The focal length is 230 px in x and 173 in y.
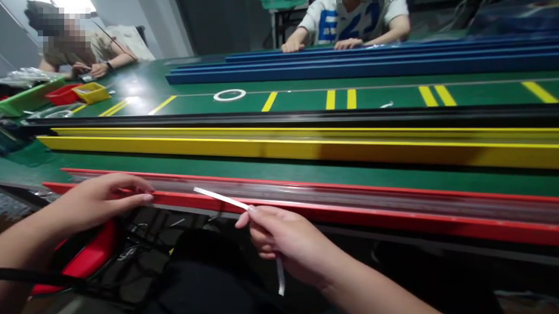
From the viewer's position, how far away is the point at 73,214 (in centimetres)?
22.1

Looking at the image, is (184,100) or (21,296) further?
(184,100)

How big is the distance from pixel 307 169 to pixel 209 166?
198mm

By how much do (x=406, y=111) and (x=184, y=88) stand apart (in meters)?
0.745

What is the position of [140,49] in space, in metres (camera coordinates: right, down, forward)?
(-1.077, -1.098, 1.832)

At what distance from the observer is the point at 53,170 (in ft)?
1.672

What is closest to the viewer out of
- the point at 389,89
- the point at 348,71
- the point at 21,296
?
the point at 21,296

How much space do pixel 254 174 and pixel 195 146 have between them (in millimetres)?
156

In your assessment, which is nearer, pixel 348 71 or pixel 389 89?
pixel 389 89

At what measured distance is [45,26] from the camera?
43.16 inches

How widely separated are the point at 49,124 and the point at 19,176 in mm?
293

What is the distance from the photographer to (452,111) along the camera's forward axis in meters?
0.624

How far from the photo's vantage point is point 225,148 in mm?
479

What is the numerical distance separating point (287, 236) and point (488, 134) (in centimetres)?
42.9

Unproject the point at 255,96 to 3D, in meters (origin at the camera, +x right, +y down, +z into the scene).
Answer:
(-0.085, -0.253, 0.795)

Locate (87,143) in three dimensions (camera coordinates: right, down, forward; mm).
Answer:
(-502, -52, 548)

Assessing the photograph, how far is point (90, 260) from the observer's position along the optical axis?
0.456 meters

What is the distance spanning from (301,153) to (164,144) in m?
0.302

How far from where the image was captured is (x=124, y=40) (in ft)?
5.853

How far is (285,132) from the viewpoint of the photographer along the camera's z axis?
0.519m

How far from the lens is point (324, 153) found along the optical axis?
1.521 feet

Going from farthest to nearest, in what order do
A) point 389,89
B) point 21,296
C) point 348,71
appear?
point 348,71, point 389,89, point 21,296

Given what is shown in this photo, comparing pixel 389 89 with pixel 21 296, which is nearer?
pixel 21 296
